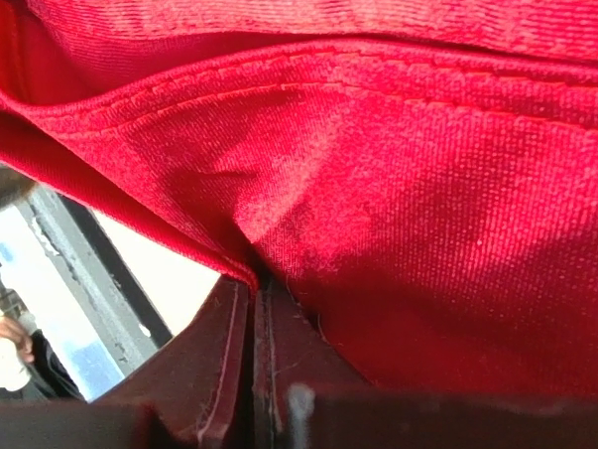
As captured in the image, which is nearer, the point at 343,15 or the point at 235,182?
the point at 343,15

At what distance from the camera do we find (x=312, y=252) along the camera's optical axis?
116 mm

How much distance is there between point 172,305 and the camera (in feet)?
0.828

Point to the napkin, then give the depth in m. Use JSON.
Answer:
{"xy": [549, 224], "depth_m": 0.080}

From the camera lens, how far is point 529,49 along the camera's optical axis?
0.073 meters

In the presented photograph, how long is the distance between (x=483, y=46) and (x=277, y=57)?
0.104ft

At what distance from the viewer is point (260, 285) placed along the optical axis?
12.9 centimetres

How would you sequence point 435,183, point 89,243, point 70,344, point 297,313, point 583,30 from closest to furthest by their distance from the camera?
point 583,30 < point 435,183 < point 297,313 < point 89,243 < point 70,344

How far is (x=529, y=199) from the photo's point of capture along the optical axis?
0.081 metres

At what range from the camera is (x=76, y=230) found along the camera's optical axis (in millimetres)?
321

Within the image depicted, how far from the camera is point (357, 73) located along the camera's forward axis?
90 millimetres

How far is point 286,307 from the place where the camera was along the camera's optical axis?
0.115m

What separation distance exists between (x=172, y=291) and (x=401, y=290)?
15.1 cm

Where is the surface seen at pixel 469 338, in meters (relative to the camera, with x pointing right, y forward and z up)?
(0.027, 0.104, -0.018)

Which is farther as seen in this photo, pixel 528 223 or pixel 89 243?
pixel 89 243

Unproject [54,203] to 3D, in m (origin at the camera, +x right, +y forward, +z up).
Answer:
(-0.131, 0.332, 0.011)

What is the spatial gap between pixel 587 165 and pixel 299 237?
54 millimetres
